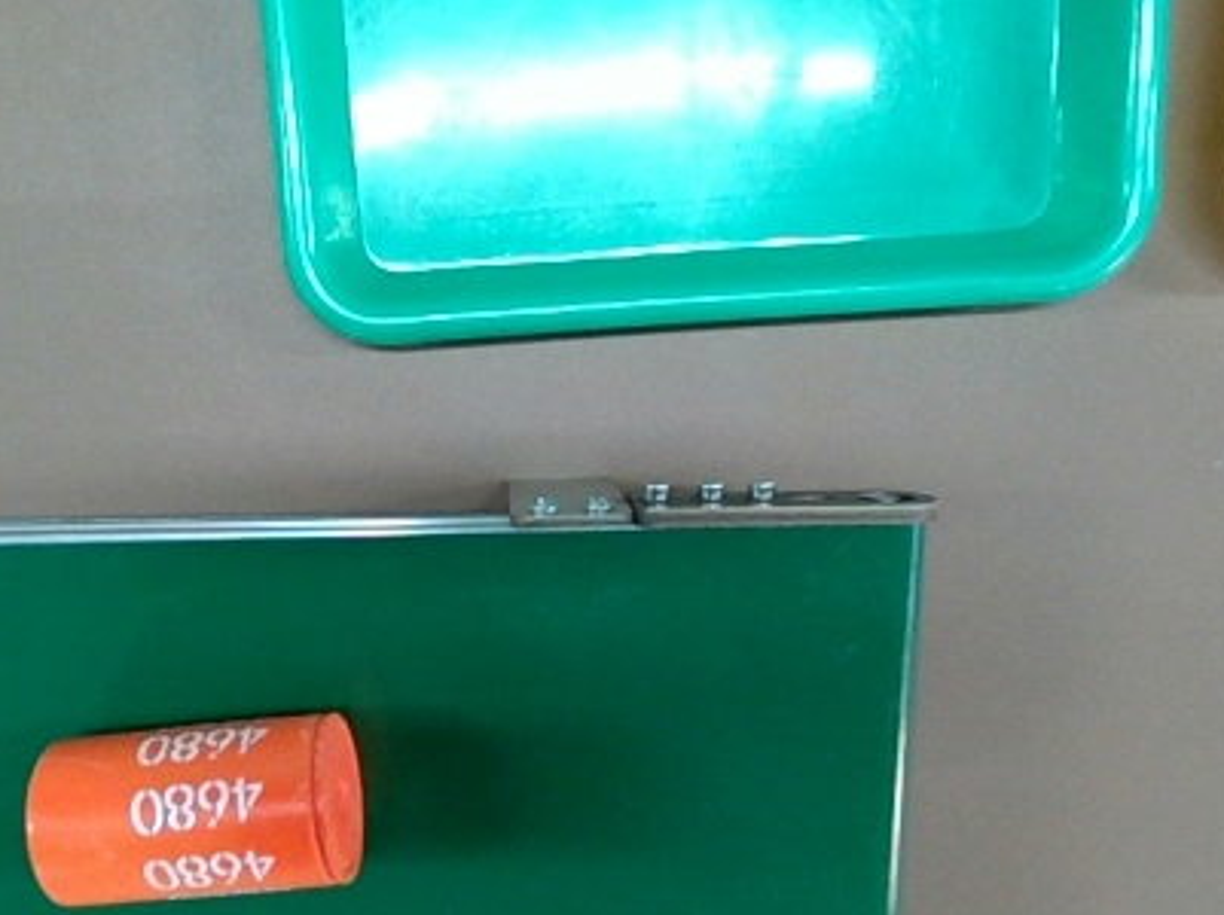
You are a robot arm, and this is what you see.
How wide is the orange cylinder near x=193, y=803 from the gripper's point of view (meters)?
About 0.044 meters across.
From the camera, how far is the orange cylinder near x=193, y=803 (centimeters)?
The orange cylinder near x=193, y=803 sits about 30.1 centimeters away.
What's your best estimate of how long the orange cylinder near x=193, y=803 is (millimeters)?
Around 89 millimeters long.
